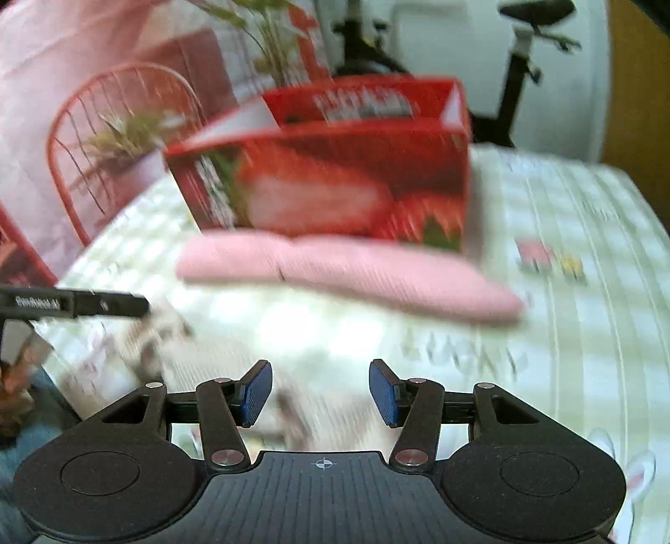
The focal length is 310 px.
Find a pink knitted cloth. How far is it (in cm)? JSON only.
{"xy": [424, 280], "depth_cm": 22.8}
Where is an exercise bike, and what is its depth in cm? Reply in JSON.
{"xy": [364, 57], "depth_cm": 88.4}
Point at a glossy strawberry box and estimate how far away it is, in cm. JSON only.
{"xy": [366, 155], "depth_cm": 22.2}
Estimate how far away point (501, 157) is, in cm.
40.1
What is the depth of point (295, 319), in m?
0.264
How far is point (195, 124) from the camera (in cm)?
67.8
